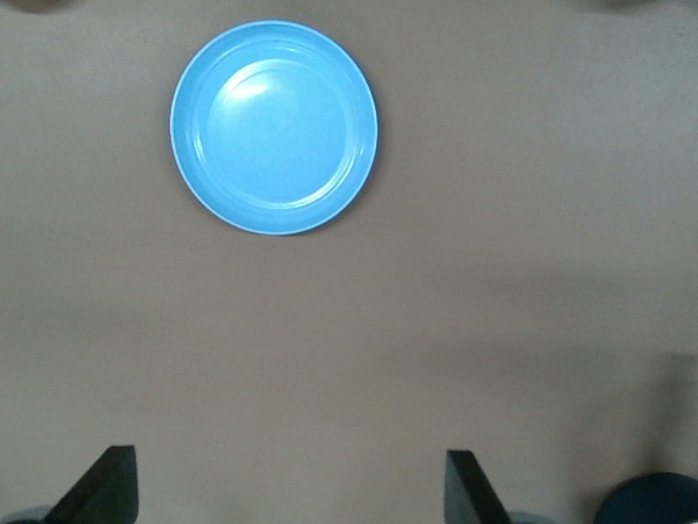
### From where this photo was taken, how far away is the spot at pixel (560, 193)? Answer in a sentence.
From the look of it, the spot at pixel (560, 193) is 53.7 cm from the camera.

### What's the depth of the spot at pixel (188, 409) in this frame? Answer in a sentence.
The spot at pixel (188, 409) lies at roughly 59.3 cm from the camera.

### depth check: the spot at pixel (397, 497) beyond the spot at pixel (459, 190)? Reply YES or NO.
YES.

